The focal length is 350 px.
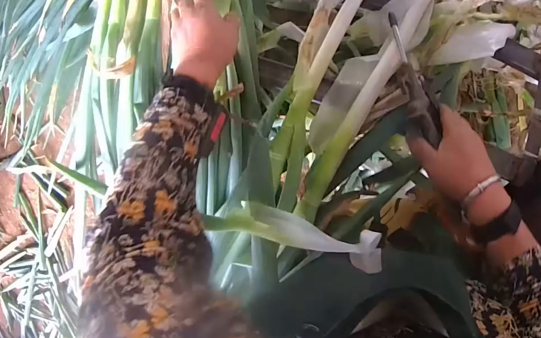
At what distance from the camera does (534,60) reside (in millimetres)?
419

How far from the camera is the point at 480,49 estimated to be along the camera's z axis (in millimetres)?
406

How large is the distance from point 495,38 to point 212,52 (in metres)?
0.399

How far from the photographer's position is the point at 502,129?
0.698 m

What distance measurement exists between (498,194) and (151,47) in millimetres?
543

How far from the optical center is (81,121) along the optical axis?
58.1 cm

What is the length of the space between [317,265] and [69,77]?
57.7 cm

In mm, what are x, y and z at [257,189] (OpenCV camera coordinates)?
(-16, 26, 439)

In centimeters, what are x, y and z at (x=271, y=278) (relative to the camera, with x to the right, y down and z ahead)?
(0.2, 12.4, 38.2)

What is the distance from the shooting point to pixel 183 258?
302mm

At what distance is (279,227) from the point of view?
39.9cm

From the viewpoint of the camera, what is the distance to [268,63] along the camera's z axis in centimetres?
52.2

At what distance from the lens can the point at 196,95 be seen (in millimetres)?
358

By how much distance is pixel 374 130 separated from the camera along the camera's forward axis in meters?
0.476

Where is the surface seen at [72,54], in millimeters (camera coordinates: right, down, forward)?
(-386, -222, 577)
